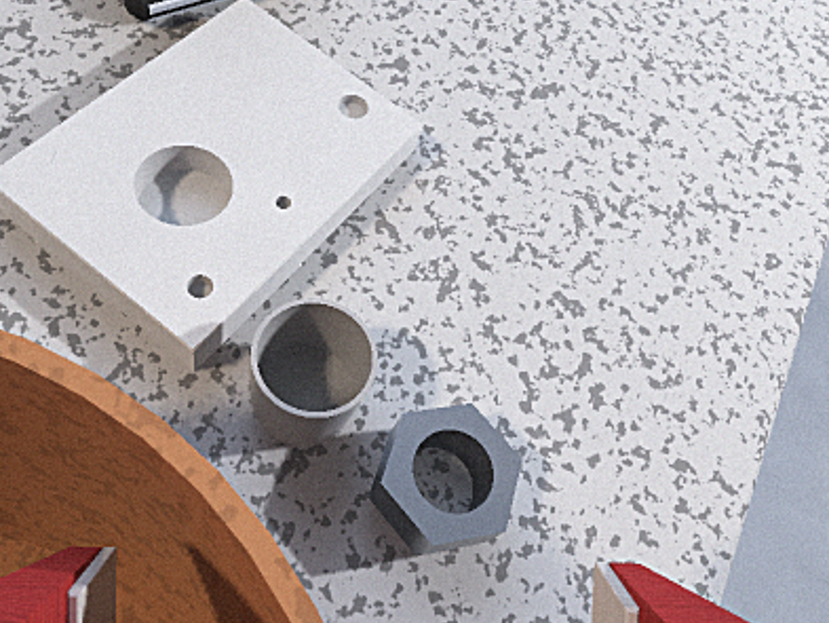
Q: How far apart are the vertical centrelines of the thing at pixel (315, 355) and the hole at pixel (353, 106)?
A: 3.6in
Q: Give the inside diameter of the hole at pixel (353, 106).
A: 0.4in
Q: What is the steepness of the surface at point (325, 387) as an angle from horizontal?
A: 0 deg
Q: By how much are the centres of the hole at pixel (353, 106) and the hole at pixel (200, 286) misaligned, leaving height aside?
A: 3.1in
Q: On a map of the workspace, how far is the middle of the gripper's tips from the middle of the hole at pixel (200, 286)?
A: 3.4in
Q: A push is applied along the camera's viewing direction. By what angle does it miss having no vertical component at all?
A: 61 deg
